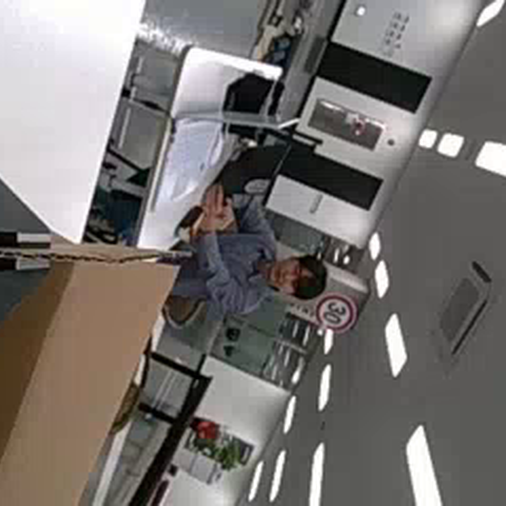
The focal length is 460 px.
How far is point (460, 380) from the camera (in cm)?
362.9
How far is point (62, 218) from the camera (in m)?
0.51
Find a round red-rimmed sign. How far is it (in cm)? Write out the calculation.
Location: (336, 308)
Edge pixels: (317, 313), (355, 313)
Size in pixels = 355 − 317 = 38 px
True size ≈ 40.8 cm
Distance = focal length × true size / size in pixels = 460 × 40.8 / 38 = 493.9 cm
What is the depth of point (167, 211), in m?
1.25
